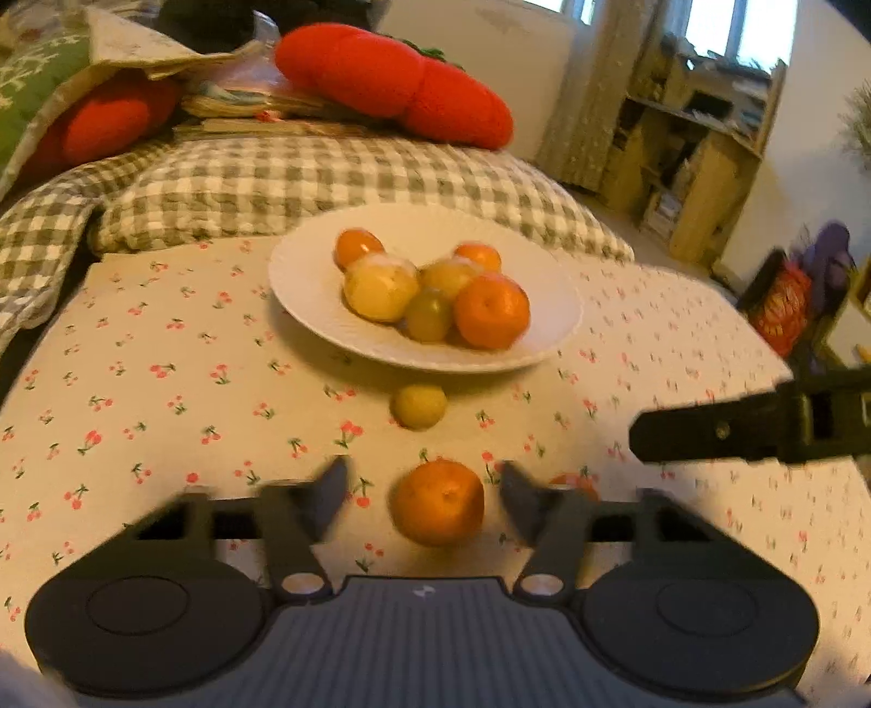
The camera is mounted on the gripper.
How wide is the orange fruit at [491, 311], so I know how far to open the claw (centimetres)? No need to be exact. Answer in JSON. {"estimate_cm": 4}
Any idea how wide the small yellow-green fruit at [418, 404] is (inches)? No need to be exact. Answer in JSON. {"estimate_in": 1}
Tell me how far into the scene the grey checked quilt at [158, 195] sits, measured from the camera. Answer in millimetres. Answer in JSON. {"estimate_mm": 287}
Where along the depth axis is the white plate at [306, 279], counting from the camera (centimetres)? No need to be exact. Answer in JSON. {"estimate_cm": 25}
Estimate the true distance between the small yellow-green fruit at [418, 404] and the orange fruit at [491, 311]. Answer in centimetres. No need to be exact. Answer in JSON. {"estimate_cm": 6}
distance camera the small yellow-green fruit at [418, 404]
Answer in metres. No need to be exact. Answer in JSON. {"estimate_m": 0.21}
